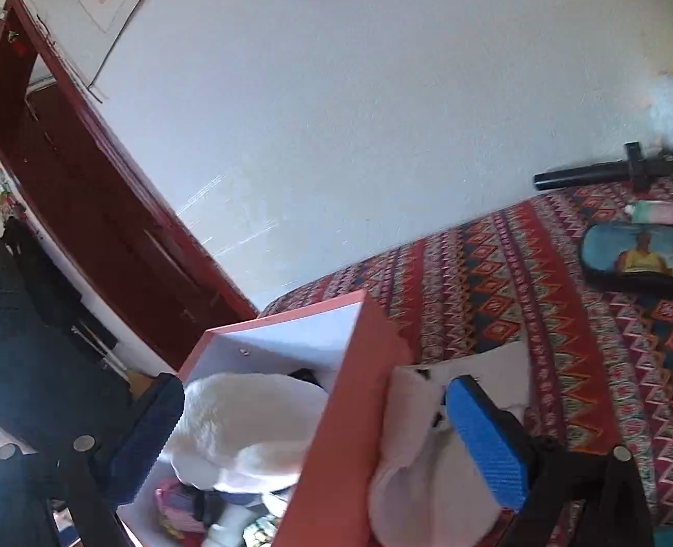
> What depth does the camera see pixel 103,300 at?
~52.3 in.
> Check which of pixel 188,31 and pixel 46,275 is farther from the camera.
Pixel 46,275.
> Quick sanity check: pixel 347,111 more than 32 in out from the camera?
No.
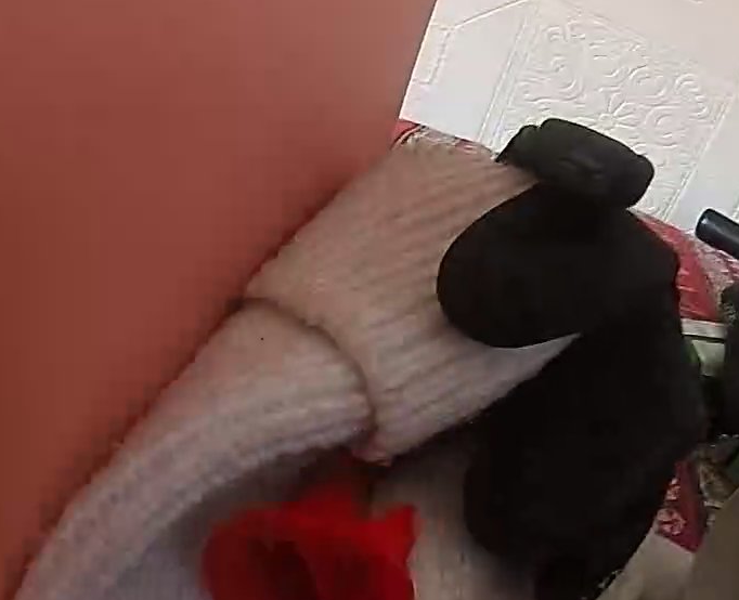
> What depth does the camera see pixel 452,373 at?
~4.3 in.
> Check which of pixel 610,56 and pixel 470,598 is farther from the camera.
Pixel 610,56.
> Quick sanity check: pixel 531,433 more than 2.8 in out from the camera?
Yes.
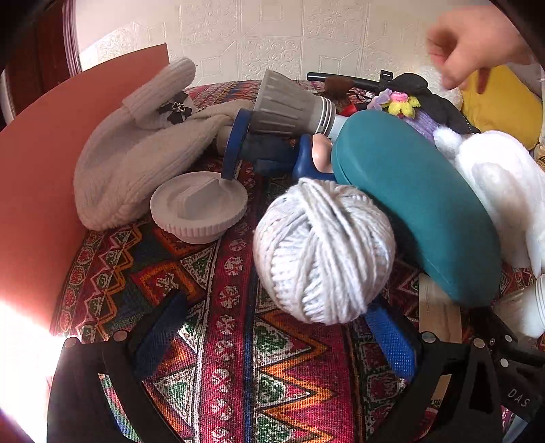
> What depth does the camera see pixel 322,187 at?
~3.2 in.
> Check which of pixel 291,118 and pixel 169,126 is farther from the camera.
Pixel 169,126.
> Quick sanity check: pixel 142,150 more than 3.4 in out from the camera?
Yes.
